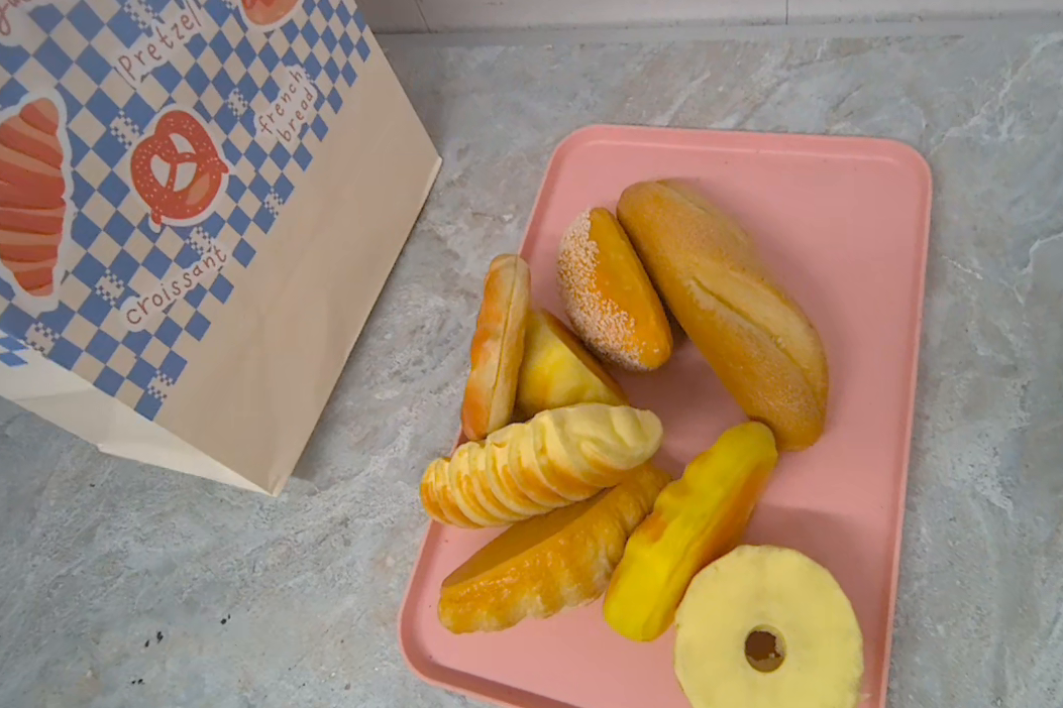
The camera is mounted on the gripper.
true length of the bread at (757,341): 182mm
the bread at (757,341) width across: 57mm
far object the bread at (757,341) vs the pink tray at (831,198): The pink tray
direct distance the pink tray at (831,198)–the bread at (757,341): 146mm
